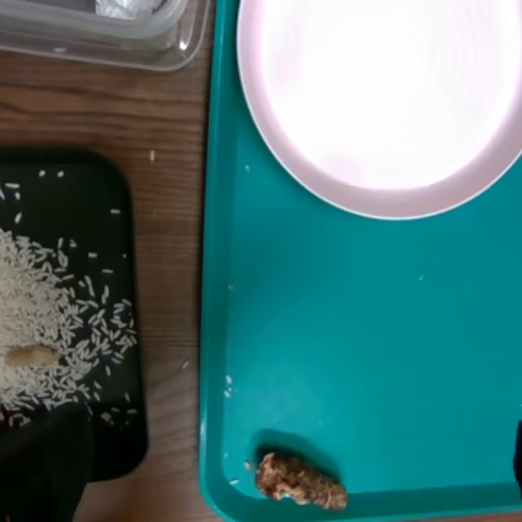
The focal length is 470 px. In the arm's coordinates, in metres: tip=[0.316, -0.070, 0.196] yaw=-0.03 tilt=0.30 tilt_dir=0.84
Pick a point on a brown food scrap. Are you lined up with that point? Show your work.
Brown food scrap: at (290, 479)
Spot straight below the gripper: (240, 243)
Error right in the picture ≈ 0.029 m
Error up in the picture ≈ -0.153 m
Picture right, in the arm's axes = (cos(yaw), sin(yaw)) = (cos(-0.03), sin(-0.03)) = (1.000, -0.030)
Picture up, in the arm's axes = (-sin(yaw), cos(yaw)) = (0.030, 1.000)
Move = error right × picture right + error up × picture up = 0.029 × (1.000, -0.030) + (-0.153) × (0.030, 1.000) = (0.024, -0.154) m
Target = tip + move = (0.316, -0.070) + (0.024, -0.154) = (0.340, -0.224) m
Distance to move = √(0.024² + (-0.154)²) = 0.156 m
Lined up (within 0.02 m)? 0.156 ≥ 0.02, so no
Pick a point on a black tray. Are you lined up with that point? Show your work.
Black tray: at (67, 203)
Spot straight below the gripper: (240, 243)
Error right in the picture ≈ -0.096 m
Error up in the picture ≈ 0.025 m
Picture right, in the arm's axes = (cos(yaw), sin(yaw)) = (cos(-0.03), sin(-0.03)) = (1.000, -0.030)
Picture up, in the arm's axes = (-sin(yaw), cos(yaw)) = (0.030, 1.000)
Move = error right × picture right + error up × picture up = -0.096 × (1.000, -0.030) + 0.025 × (0.030, 1.000) = (-0.095, 0.028) m
Target = tip + move = (0.316, -0.070) + (-0.095, 0.028) = (0.221, -0.042) m
Distance to move = √((-0.095)² + 0.028²) = 0.099 m
Lined up (within 0.02 m)? 0.099 ≥ 0.02, so no
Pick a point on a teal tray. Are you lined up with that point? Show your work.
Teal tray: at (399, 331)
Spot straight below the gripper: (240, 243)
Error right in the picture ≈ 0.106 m
Error up in the picture ≈ -0.063 m
Picture right, in the arm's axes = (cos(yaw), sin(yaw)) = (cos(-0.03), sin(-0.03)) = (1.000, -0.030)
Picture up, in the arm's axes = (-sin(yaw), cos(yaw)) = (0.030, 1.000)
Move = error right × picture right + error up × picture up = 0.106 × (1.000, -0.030) + (-0.063) × (0.030, 1.000) = (0.104, -0.066) m
Target = tip + move = (0.316, -0.070) + (0.104, -0.066) = (0.420, -0.136) m
Distance to move = √(0.104² + (-0.066)²) = 0.123 m
Lined up (within 0.02 m)? 0.123 ≥ 0.02, so no
